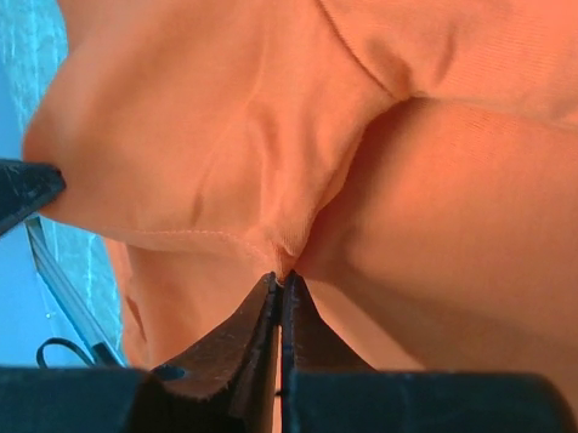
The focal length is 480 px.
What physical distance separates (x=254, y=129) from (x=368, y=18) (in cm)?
4.8

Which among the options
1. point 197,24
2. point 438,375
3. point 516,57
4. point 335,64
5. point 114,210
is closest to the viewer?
point 438,375

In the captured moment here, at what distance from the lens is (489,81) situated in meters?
0.089

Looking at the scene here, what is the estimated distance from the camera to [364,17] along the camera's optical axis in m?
0.104

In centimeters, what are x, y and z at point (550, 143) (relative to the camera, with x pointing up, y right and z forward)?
(1.4, 4.9, 8.9)

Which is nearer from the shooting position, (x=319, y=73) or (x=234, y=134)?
(x=319, y=73)

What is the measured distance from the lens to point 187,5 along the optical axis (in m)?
0.142

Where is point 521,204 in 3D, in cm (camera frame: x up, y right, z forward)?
(0.2, 4.8, 9.7)

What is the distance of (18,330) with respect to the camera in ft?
2.079

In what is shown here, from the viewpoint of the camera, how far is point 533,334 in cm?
10.4

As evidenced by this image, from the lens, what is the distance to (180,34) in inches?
5.85

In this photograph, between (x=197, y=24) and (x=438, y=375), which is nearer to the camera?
(x=438, y=375)

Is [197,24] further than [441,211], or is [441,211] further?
[197,24]

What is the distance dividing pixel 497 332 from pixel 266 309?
2.17 inches

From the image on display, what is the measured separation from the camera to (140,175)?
0.185 metres

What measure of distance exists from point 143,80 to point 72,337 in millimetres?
476

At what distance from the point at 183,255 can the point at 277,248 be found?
101 millimetres

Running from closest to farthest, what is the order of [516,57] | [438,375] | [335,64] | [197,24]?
[438,375] → [516,57] → [335,64] → [197,24]

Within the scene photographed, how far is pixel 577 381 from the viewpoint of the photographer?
0.100 metres

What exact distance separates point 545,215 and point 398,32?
0.048 meters

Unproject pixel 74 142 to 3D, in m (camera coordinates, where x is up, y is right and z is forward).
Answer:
(0.030, -0.086, 0.194)

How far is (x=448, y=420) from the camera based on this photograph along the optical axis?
0.102 ft

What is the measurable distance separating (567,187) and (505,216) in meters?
0.014
